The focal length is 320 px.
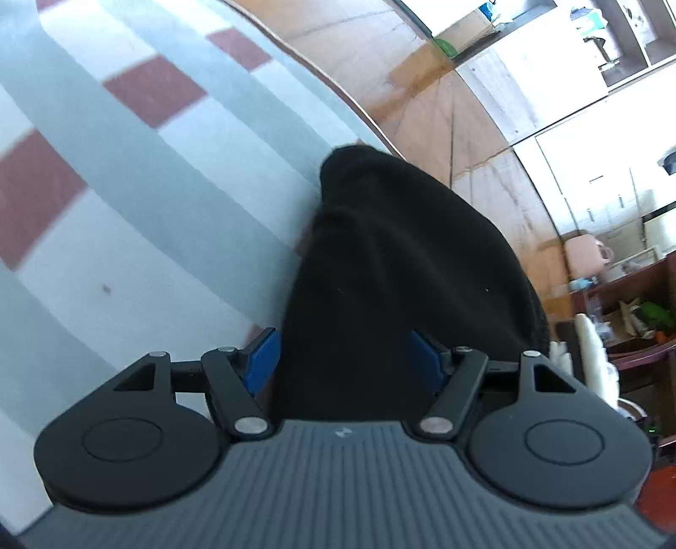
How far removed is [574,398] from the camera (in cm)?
6.2

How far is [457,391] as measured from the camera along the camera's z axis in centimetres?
7.9

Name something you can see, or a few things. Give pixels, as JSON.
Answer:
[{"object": "folded black garment", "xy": [406, 270]}, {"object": "checked rug", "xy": [140, 178]}]

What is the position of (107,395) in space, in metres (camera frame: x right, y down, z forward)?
(-0.062, 0.030, 0.063)

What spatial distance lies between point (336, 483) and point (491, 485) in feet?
0.093

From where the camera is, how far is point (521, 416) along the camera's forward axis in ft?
0.198

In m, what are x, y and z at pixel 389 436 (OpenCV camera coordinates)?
(0.010, 0.033, 0.060)

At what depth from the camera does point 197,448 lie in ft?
0.172

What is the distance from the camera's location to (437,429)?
61 mm

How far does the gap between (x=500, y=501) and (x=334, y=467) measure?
0.031m

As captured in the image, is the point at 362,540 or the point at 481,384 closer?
the point at 362,540

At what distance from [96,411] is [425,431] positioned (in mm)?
79

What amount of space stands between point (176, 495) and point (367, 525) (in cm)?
3.3

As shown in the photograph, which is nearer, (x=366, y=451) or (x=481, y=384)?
(x=366, y=451)

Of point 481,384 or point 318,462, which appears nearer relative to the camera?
point 318,462

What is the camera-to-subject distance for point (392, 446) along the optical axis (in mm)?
56

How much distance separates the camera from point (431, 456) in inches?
2.07

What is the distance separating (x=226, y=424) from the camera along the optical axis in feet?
0.210
